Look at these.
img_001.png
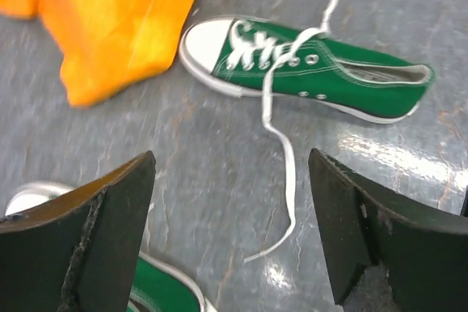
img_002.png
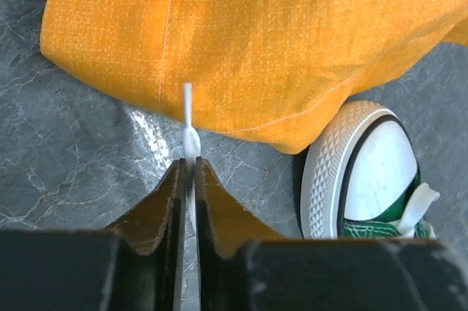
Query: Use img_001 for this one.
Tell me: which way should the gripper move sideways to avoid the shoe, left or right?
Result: right
